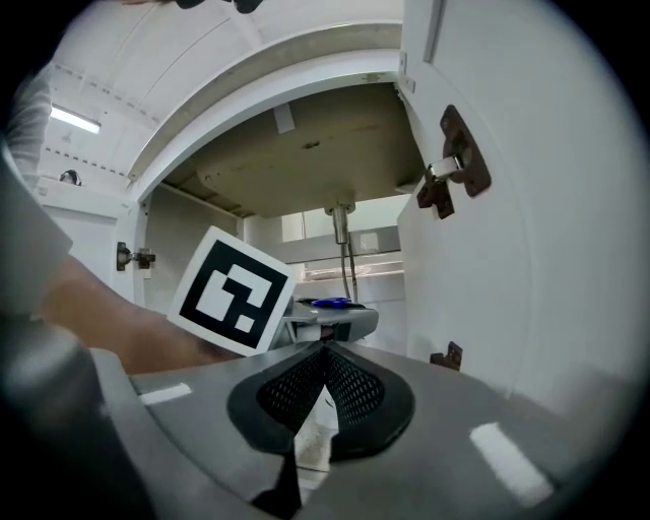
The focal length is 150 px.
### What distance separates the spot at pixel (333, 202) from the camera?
Around 32.4 cm

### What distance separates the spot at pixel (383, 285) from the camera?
Around 50.3 cm

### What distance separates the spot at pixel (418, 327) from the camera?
Around 22.4 cm

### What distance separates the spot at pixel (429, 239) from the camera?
Around 16.9 cm

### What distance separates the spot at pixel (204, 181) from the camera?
Around 23.7 cm

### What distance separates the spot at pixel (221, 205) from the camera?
Around 50.2 cm

